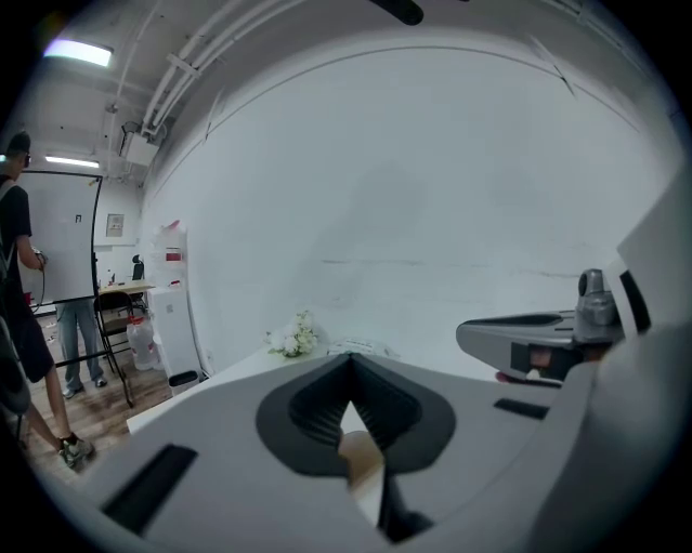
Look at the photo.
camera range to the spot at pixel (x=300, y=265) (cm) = 60.8
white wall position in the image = (x=433, y=196)
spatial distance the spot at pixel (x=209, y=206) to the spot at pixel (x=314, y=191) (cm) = 84.4
